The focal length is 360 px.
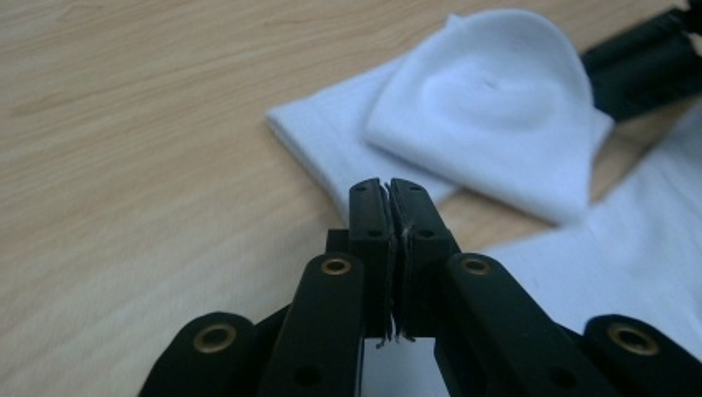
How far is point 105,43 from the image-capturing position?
0.174 metres

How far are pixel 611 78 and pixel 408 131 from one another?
8.9cm

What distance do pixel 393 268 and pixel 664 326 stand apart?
0.343 ft

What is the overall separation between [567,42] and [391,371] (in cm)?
13.8

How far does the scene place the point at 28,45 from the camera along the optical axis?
171 mm

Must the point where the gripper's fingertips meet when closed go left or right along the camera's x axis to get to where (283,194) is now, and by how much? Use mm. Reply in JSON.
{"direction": "left", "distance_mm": 36}

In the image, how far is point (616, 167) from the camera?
0.497 feet

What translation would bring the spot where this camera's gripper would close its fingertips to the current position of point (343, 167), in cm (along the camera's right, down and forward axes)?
(-1.3, -1.7, 1.6)

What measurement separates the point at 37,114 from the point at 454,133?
17.2cm

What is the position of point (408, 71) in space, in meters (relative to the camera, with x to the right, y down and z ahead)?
(0.023, -0.050, 0.141)

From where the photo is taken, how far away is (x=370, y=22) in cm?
19.1

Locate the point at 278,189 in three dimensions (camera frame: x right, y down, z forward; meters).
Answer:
(-0.027, -0.003, 0.139)

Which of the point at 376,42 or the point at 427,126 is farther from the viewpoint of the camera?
the point at 376,42

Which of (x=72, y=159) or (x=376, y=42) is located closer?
(x=72, y=159)

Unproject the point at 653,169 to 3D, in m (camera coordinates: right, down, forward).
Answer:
(0.127, -0.012, 0.148)

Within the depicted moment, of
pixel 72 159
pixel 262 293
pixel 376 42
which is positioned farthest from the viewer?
pixel 376 42

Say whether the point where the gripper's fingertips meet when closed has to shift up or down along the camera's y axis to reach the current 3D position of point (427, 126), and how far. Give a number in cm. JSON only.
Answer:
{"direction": "up", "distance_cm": 3.3}

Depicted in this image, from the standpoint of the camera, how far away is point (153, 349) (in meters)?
0.109

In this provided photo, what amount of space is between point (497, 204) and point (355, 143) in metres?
0.061

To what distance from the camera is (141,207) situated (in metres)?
0.132

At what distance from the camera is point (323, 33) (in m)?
0.185

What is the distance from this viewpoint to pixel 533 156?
0.135 meters

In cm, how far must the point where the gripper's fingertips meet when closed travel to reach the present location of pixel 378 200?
2.4

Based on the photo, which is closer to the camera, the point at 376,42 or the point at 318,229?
the point at 318,229

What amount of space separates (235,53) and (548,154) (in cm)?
14.7

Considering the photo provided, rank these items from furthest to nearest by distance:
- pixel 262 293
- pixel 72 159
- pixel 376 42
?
pixel 376 42, pixel 72 159, pixel 262 293

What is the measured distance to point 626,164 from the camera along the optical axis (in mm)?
153
